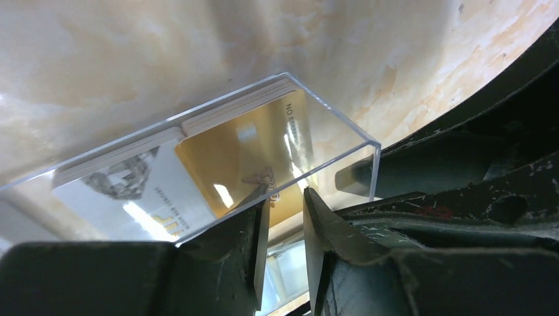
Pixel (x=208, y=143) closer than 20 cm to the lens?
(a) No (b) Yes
b
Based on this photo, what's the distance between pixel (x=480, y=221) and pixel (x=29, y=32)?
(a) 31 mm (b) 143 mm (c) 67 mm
b
